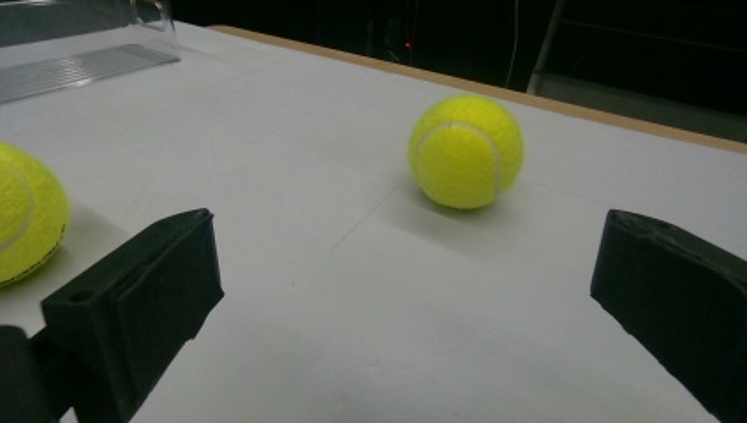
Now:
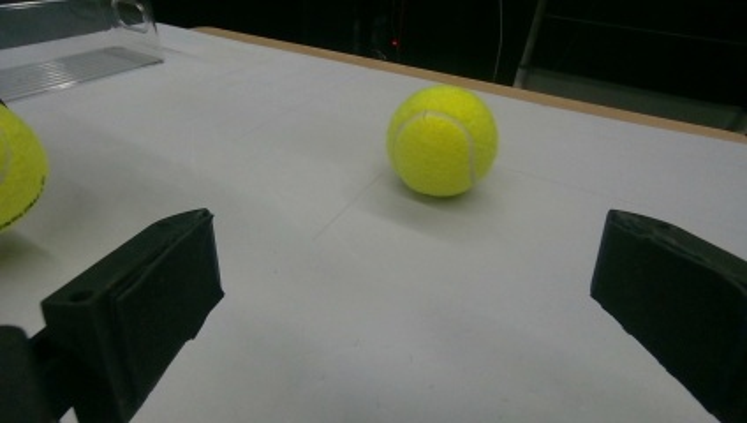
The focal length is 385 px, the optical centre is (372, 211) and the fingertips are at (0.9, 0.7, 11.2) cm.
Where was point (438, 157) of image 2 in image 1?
[463, 169]
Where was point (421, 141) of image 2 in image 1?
[446, 153]
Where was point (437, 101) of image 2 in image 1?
[463, 111]
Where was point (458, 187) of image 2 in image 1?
[482, 200]
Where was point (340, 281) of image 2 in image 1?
[358, 293]
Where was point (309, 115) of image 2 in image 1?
[326, 119]
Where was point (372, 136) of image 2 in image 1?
[390, 143]
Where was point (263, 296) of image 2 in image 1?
[275, 305]
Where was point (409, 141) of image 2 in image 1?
[433, 152]
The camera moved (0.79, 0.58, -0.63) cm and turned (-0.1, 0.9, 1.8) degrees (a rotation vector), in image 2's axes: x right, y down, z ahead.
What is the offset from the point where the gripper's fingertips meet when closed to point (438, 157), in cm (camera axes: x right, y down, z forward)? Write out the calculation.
Match in image 1: (463, 169)
Lens distortion: small
Without the rotation = (463, 169) rotated by (0.1, -0.9, -1.8) degrees = (455, 166)
Shift in x = 455 - 438 = 17 px
Pixels from centre = 455 - 372 = 83 px
Depth = (focal length * move right - pixels from centre * move ahead) / shift = (385 * 0.79 - 83 * (-0.63)) / 17 = (304.15 - (-52.29)) / 17 = 356.44 / 17 = 21.0 cm
Right of the camera = (x - centre x) * depth / focal length = (438 - 372) * 21.0 / 385 = 3.6 cm
Down from the camera = (y - centre y) * depth / focal length = (157 - 211) * 21.0 / 385 = -2.9 cm
Offset = (right, down, depth) - fingertips = (3.6, -2.9, 21.0) - (0.9, 0.7, 11.2) = (2.7, -3.6, 9.8) cm
Would the fingertips close on that exact spot? no
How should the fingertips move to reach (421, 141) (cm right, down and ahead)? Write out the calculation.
Match in image 1: (446, 153)
Lens distortion: small
Without the rotation = (446, 153) rotated by (0.1, -0.9, -1.8) degrees = (438, 150)
Shift in x = 438 - 421 = 17 px
Pixels from centre = 438 - 372 = 66 px
Depth = (focal length * move right - pixels from centre * move ahead) / shift = (385 * 0.79 - 66 * (-0.63)) / 17 = (304.15 - (-41.58)) / 17 = 345.73 / 17 = 20.3 cm
Right of the camera = (x - centre x) * depth / focal length = (421 - 372) * 20.3 / 385 = 2.6 cm
Down from the camera = (y - centre y) * depth / focal length = (141 - 211) * 20.3 / 385 = -3.7 cm
Offset = (right, down, depth) - fingertips = (2.6, -3.7, 20.3) - (0.9, 0.7, 11.2) = (1.7, -4.4, 9.1) cm
Would the fingertips close on that exact spot? no
